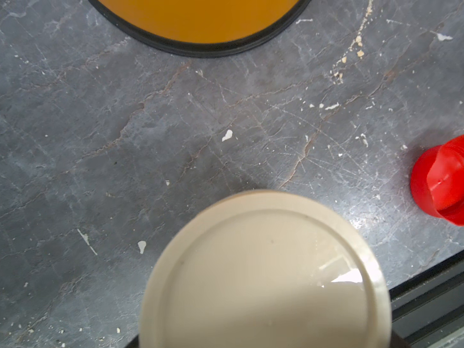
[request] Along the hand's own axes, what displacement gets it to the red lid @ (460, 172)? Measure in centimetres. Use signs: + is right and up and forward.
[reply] (18.7, 1.4, 12.8)
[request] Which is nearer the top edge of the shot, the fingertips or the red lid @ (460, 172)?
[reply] the red lid @ (460, 172)
